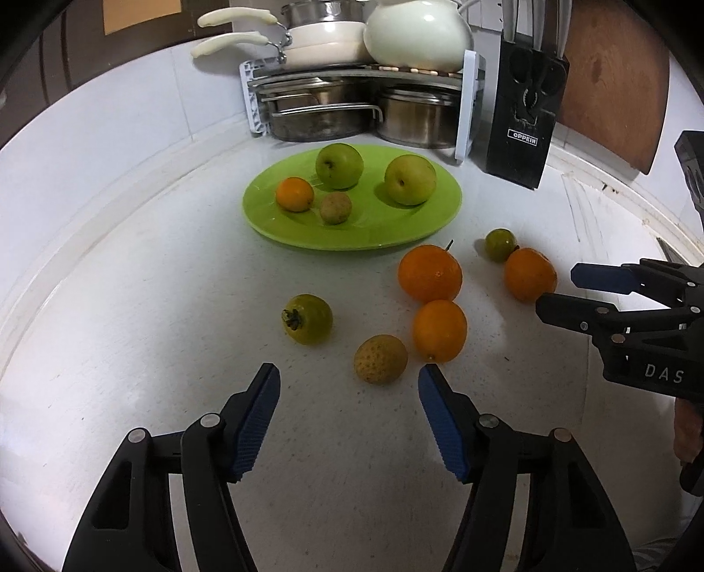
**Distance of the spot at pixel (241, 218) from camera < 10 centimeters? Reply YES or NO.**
NO

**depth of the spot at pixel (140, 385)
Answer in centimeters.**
14.4 centimeters

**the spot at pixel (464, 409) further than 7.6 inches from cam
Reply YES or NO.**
NO

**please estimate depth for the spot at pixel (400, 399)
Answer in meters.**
0.140 meters

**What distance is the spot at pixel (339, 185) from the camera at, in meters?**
0.259 meters

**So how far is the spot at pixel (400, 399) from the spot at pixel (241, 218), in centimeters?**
23.1 centimeters

